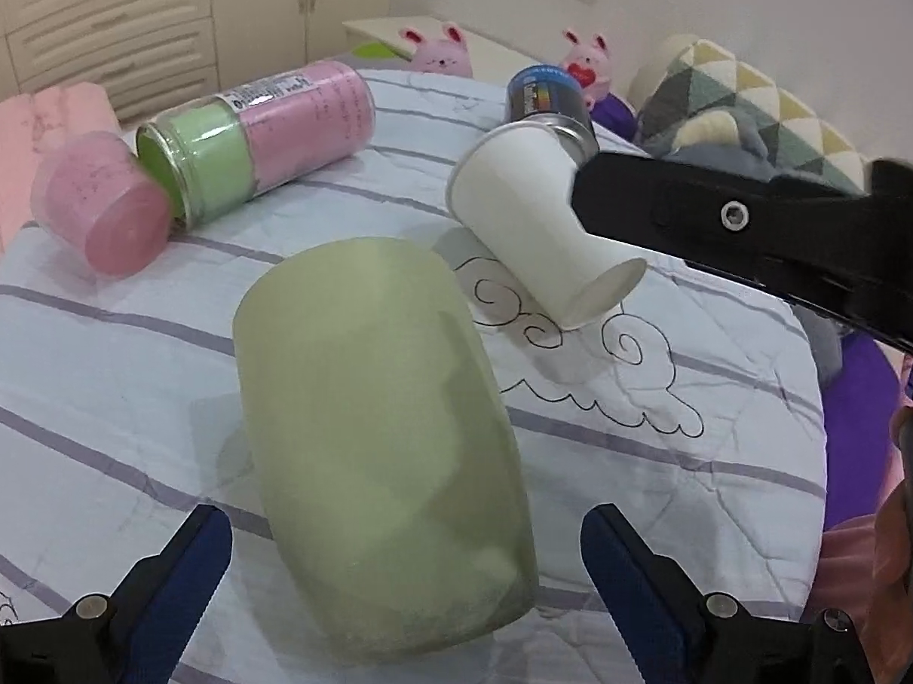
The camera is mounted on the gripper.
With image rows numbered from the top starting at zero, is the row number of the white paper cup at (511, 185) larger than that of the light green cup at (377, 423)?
No.
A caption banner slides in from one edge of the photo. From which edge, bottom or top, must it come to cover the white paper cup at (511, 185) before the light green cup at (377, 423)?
Top.
